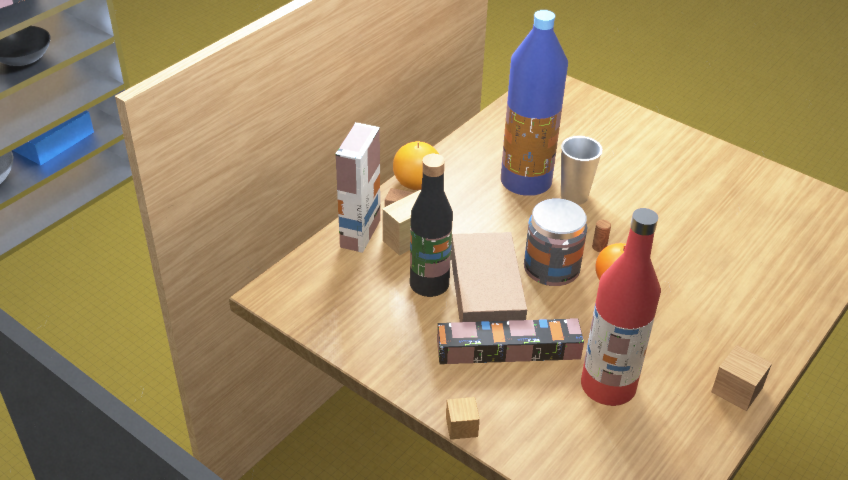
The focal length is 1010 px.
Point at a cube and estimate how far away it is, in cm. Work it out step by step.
Position in the image: (462, 418)
Endpoints: (461, 398), (464, 437)
Size in pixels = sqrt((464 - 461)**2 + (437 - 398)**2) = 39 px
Real size ~ 4.9 cm
Depth = focal length * real size / size in pixels = 1010 * 4.9 / 39 = 126.9 cm
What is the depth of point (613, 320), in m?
1.252
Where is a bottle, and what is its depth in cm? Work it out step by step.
Position in the image: (431, 232)
Endpoints: (411, 225), (452, 225)
Size in pixels = 452 - 411 = 41 px
Real size ~ 5.8 cm
Depth = focal length * real size / size in pixels = 1010 * 5.8 / 41 = 142.9 cm
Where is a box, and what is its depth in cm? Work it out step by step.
Position in the image: (487, 277)
Endpoints: (454, 281), (519, 272)
Size in pixels = sqrt((519 - 454)**2 + (281 - 272)**2) = 66 px
Real size ~ 9.7 cm
Depth = focal length * real size / size in pixels = 1010 * 9.7 / 66 = 148.4 cm
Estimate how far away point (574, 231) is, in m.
1.452
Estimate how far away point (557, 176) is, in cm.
172.2
